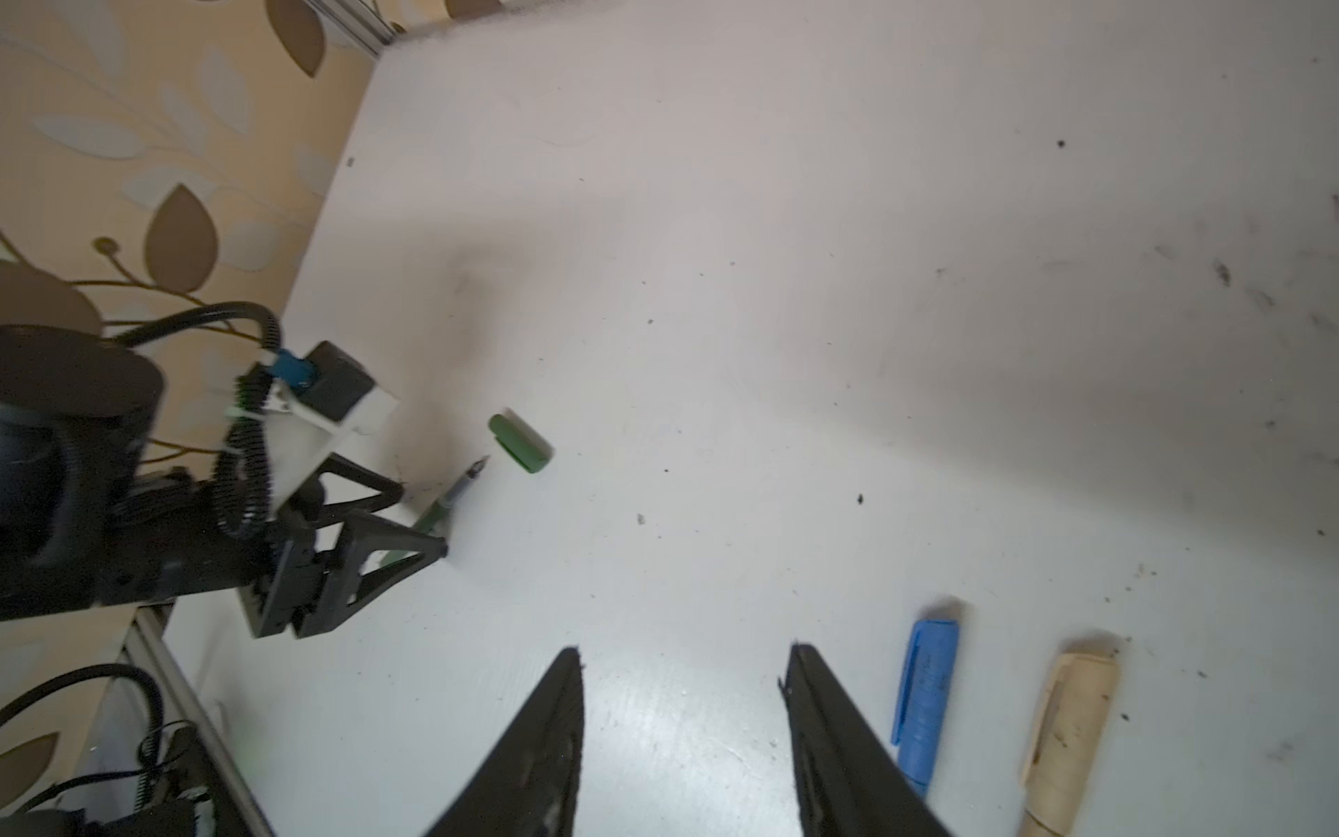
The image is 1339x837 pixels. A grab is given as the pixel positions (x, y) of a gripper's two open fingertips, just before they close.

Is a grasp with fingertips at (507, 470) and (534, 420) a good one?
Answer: Yes

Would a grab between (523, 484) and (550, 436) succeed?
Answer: Yes

